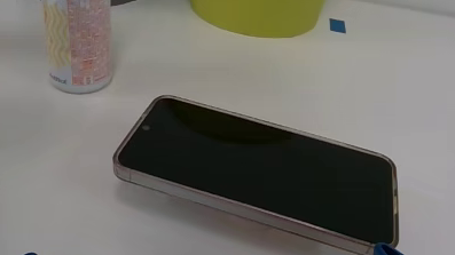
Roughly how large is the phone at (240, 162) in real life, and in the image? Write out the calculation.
Actual size ≈ 16.2 cm
Edge pixels: (132, 129), (398, 212)
Apparent size = √((398 - 132)² + (212 - 129)²) = 279 px
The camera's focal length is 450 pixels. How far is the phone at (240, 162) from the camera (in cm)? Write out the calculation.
Distance from the camera = focal length × actual size / apparent size = 450 × 16.2 / 279 = 26.1 cm
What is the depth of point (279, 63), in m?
0.452
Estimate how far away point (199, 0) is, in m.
0.507
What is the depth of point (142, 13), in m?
0.508
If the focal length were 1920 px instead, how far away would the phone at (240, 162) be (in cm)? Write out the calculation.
Distance from the camera = focal length × actual size / apparent size = 1920 × 16.2 / 279 = 111.5 cm
